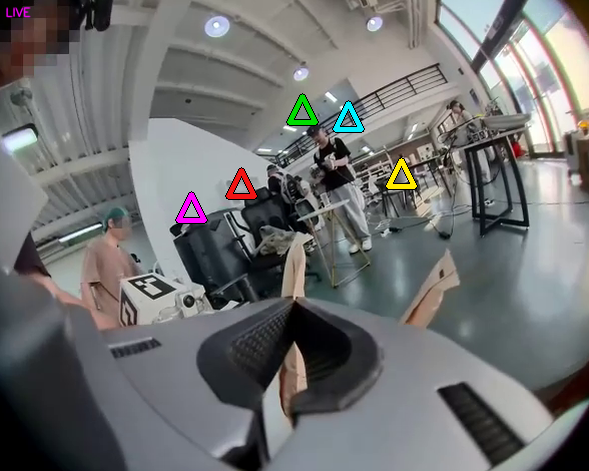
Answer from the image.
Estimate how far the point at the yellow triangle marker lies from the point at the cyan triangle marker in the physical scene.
4.51 m
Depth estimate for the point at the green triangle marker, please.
5.29 m
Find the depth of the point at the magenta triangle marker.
2.36 m
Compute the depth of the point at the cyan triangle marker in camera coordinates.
4.67 m
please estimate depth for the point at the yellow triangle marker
1.98 m
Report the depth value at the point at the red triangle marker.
3.10 m
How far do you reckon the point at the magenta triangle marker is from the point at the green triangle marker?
6.12 m
